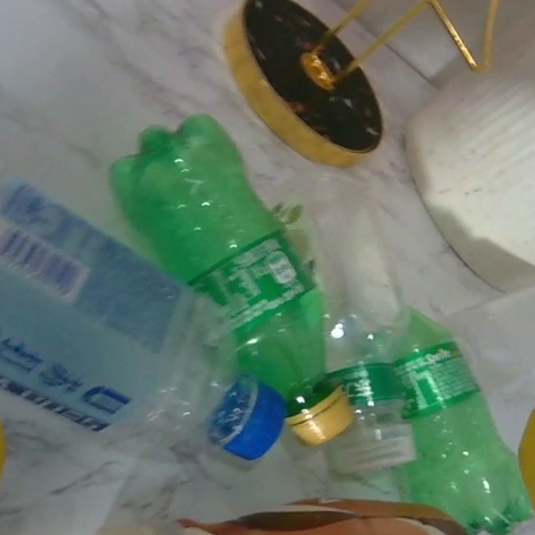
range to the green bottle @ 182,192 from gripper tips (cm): 15.0
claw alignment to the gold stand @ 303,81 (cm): right 2.8 / up 0.5
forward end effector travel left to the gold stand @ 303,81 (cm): 33.9
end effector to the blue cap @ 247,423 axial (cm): 8.0
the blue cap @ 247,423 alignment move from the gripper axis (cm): left 0.6 / down 8.2
